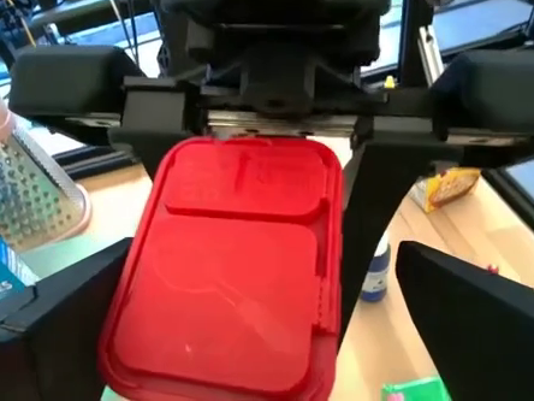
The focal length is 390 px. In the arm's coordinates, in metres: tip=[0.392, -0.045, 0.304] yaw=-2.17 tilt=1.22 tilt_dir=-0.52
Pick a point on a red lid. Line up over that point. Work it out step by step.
Red lid: at (224, 318)
Spot straight below the gripper: (268, 256)
Gap right in the picture ≈ -0.009 m
Gap up in the picture ≈ -0.028 m
Picture right, in the arm's axes = (cos(yaw), sin(yaw)) = (cos(-2.17), sin(-2.17)) = (-0.564, -0.826)
Picture up, in the arm's axes = (-sin(yaw), cos(yaw)) = (0.826, -0.564)
Move = gap right · picture right + gap up · picture up = -0.009 · (-0.564, -0.826) + (-0.028) · (0.826, -0.564) = (-0.018, 0.023) m
Goal = tip + move = (0.392, -0.045) + (-0.018, 0.023) = (0.374, -0.022) m
Length of the move = √((-0.018)² + 0.023²) = 0.029 m
Lined up before moving (within 0.02 m)? 0.029 ≥ 0.02, so no
